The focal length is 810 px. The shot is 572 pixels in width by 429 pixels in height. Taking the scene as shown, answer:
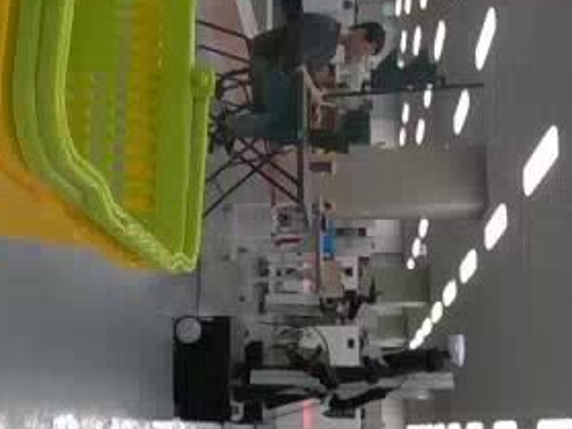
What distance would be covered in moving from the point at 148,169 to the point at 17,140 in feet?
0.78

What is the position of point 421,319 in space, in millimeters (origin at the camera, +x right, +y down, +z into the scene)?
(1343, 1063, 8227)

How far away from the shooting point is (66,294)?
282.3cm

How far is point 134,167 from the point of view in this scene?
52.7 centimetres

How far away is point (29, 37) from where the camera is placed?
28.7 centimetres

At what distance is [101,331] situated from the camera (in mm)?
3217

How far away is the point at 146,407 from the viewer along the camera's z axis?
3.85 meters

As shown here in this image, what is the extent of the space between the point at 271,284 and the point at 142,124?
6.57 meters

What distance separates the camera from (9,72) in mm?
292

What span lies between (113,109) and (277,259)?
21.487 feet

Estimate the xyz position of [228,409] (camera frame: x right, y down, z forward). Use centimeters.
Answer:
(-32.0, 108.0, 440.1)

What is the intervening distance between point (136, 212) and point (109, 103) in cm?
7.8

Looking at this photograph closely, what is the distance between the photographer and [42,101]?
280 mm

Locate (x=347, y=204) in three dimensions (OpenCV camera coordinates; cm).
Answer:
(55.9, -8.7, 767.0)

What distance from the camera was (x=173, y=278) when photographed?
448.3 cm

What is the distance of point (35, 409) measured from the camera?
250.3cm
